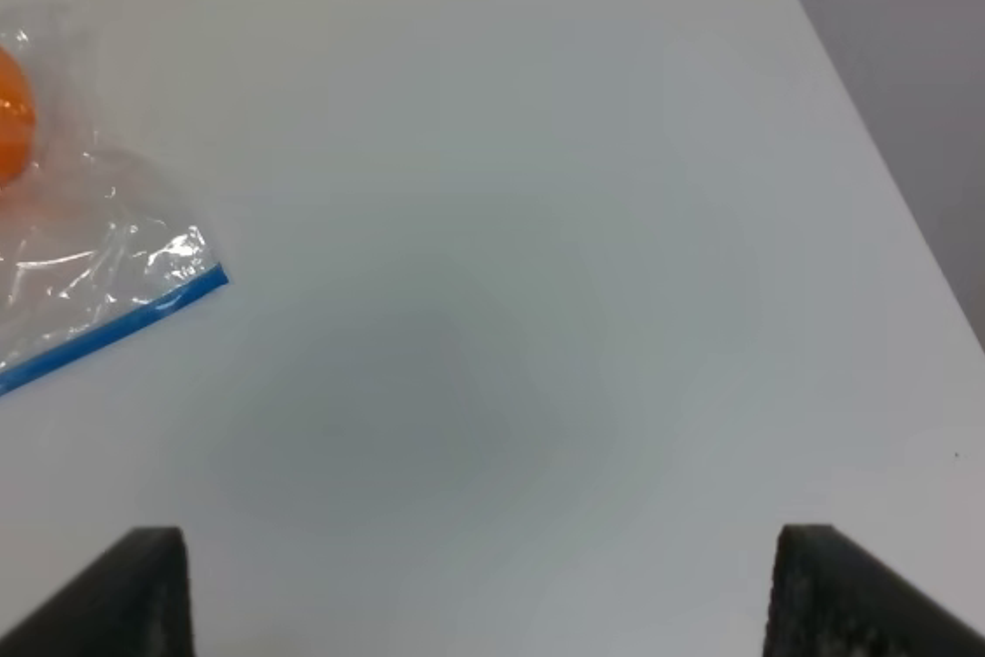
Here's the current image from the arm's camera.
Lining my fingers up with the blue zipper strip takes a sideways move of 10 centimetres left.
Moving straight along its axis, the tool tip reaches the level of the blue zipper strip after 37 centimetres.
